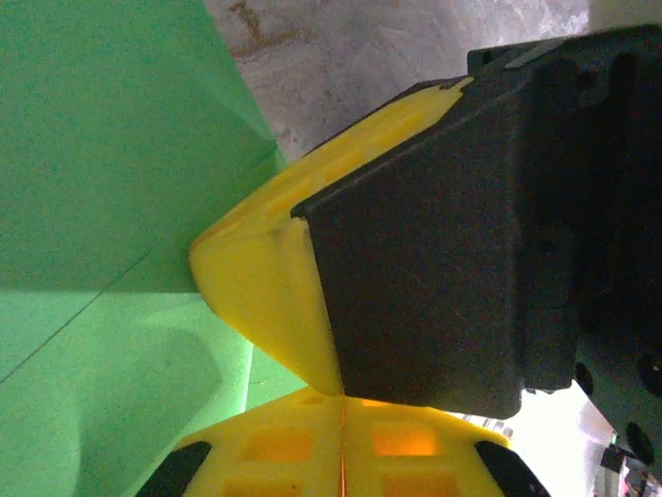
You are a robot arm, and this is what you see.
Input: Camera distance of the spot at pixel column 415, row 109, in mm? Tell me briefly.
Output: About 73 mm from the camera.
Input: Let me know the depth of the spot at pixel column 109, row 395. I need it in mm. Tell me briefly.
Output: Close to 82 mm.
Input: the spot at pixel column 577, row 314 further from lens than the spot at pixel column 251, row 196
Output: no
